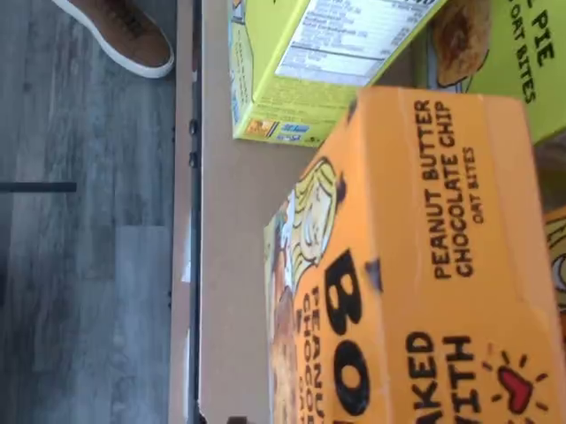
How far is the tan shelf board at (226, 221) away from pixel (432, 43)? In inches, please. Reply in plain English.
Straight-line distance, the tan shelf board at (226, 221) to pixel (432, 43): 6.1 inches.
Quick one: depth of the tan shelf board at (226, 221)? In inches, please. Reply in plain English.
Measured from the camera, the tan shelf board at (226, 221) is 10.9 inches away.
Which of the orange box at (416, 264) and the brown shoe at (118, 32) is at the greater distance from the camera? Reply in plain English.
Of the orange box at (416, 264) and the brown shoe at (118, 32), the one sitting further away is the brown shoe.
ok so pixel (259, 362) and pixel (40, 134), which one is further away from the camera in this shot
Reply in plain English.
Between pixel (259, 362) and pixel (40, 134), the more distant from the lens is pixel (40, 134).
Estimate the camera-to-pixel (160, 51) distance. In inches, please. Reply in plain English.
Pixel (160, 51) is at a depth of 40.3 inches.
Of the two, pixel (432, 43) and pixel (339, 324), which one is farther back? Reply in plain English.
In this photo, of pixel (432, 43) and pixel (339, 324), the more distant one is pixel (432, 43).
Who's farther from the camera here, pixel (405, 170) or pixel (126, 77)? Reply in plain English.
In terms of distance to the camera, between pixel (405, 170) and pixel (126, 77) the larger belongs to pixel (126, 77).
